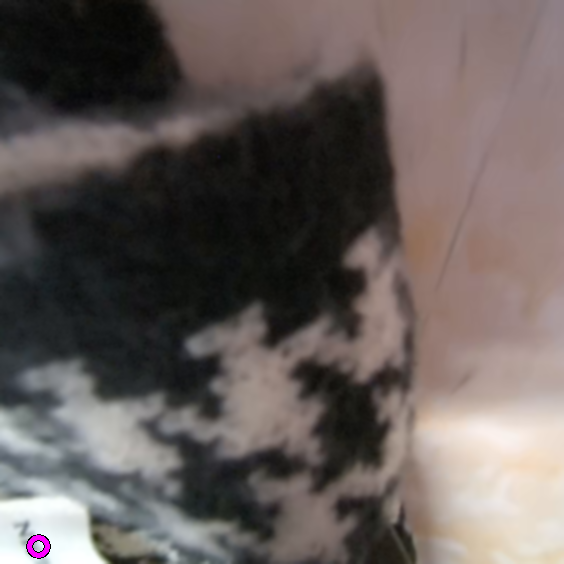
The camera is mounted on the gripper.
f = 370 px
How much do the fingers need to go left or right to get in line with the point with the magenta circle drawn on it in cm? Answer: left by 6.5
